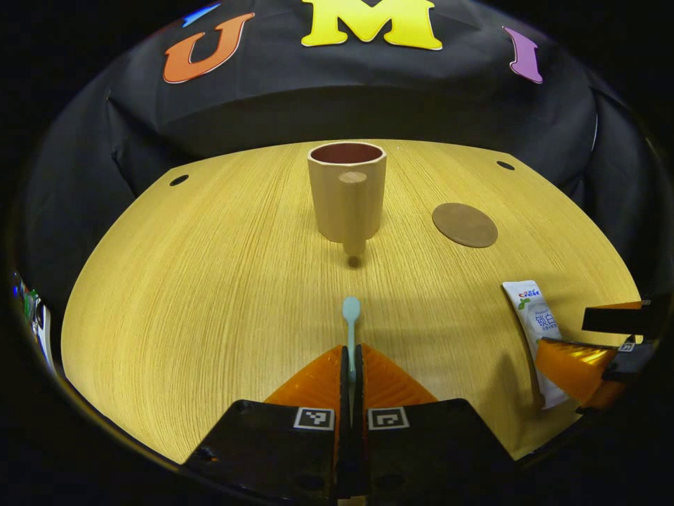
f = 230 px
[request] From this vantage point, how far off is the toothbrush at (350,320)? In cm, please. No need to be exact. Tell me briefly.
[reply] The toothbrush at (350,320) sits 16 centimetres from the camera.
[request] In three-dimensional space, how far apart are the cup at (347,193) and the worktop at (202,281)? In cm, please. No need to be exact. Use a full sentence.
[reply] From the cup at (347,193) to the worktop at (202,281) it is 18 centimetres.
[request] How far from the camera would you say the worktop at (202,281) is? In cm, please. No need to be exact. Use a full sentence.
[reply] From the lens, the worktop at (202,281) is about 21 centimetres away.
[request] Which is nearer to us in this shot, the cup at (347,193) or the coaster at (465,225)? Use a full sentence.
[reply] Of the cup at (347,193) and the coaster at (465,225), the shallower in depth is the cup.
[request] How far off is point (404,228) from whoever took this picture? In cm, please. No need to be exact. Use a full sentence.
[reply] Relative to the camera, point (404,228) sits at a depth of 25 centimetres.
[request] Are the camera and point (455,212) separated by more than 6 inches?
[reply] yes
